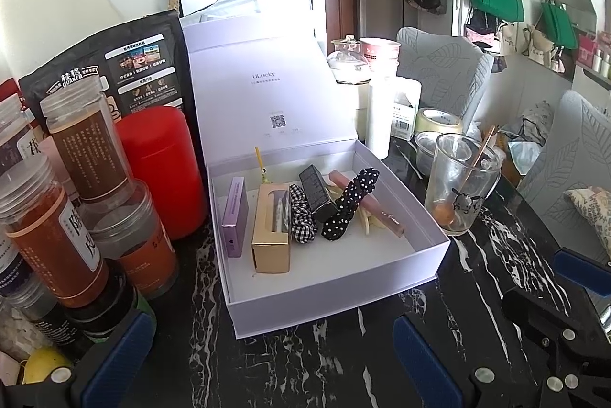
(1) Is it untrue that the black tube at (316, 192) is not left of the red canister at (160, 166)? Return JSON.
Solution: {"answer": "no"}
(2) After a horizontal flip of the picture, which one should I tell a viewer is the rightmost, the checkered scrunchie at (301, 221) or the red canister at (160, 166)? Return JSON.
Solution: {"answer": "the red canister"}
